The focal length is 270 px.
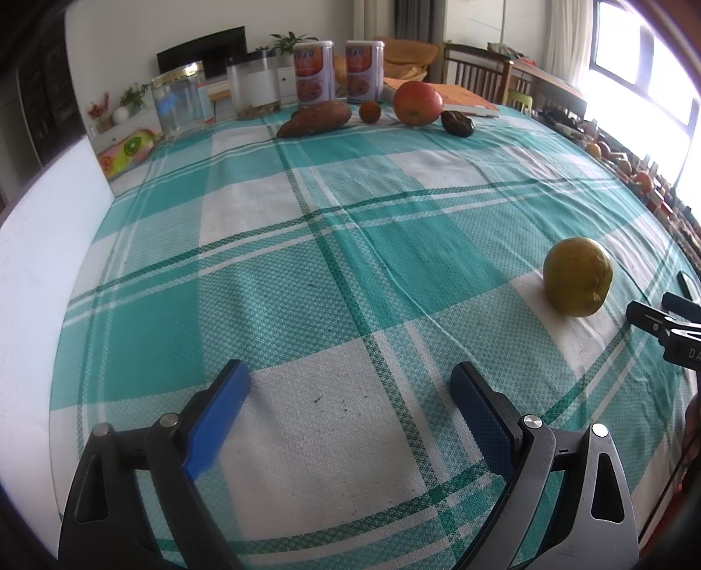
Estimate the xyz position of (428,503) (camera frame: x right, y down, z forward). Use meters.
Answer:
(0.032, 0.083, 0.077)

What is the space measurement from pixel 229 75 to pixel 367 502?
51.4 centimetres

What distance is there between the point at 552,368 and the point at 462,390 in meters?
0.064

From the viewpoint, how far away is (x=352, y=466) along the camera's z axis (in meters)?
0.089

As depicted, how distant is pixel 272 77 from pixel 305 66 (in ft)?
0.183

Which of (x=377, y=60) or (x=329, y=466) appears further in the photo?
(x=377, y=60)

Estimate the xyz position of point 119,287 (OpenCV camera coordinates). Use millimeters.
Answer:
(-167, -2, 147)

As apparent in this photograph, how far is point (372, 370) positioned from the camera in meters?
0.115

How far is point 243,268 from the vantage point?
153 millimetres

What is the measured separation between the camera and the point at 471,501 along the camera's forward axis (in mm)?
76

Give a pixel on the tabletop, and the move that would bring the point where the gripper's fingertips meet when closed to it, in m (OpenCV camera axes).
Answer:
[351, 219], offset (0.003, -0.082, 0.047)

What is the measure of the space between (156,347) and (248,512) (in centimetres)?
9.8

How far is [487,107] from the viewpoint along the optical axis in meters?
0.371

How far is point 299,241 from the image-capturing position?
165mm

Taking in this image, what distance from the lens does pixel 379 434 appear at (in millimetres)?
97

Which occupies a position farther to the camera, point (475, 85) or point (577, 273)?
point (475, 85)

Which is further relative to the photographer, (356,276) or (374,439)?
(356,276)

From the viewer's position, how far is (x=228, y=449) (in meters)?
0.092
